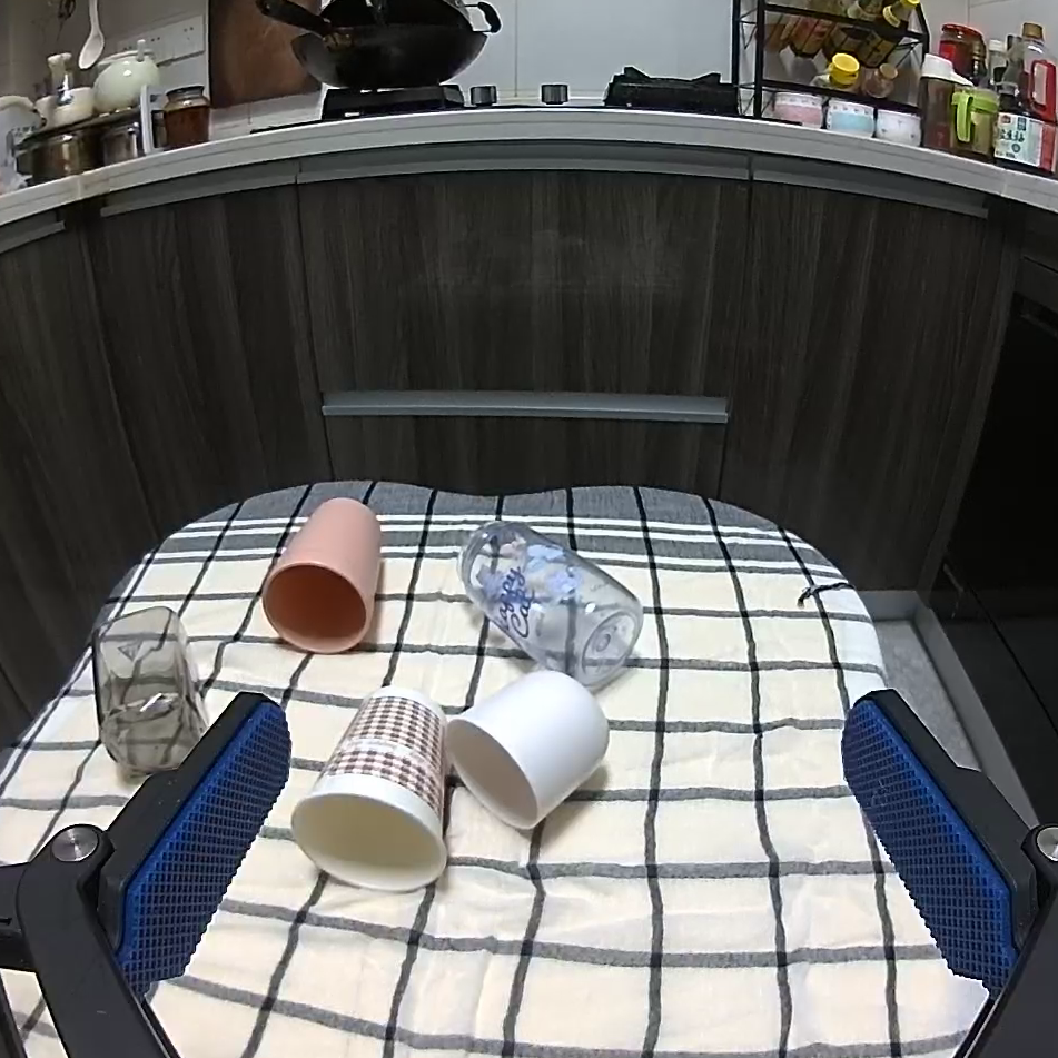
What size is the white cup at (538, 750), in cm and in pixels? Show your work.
Physical span ≈ 6.4 cm
Endpoints: (488, 697), (575, 790)
Span in pixels = sqrt((575 - 488)^2 + (790 - 697)^2) = 127 px
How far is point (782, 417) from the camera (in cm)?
96.4
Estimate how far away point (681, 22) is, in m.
1.127
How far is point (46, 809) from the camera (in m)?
0.296
